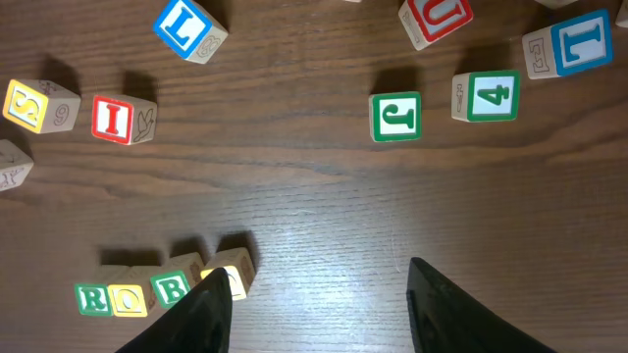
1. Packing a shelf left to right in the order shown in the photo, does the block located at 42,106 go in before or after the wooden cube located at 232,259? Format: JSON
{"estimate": "before"}
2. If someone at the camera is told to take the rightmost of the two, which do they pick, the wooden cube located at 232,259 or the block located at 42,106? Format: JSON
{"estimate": "the wooden cube"}
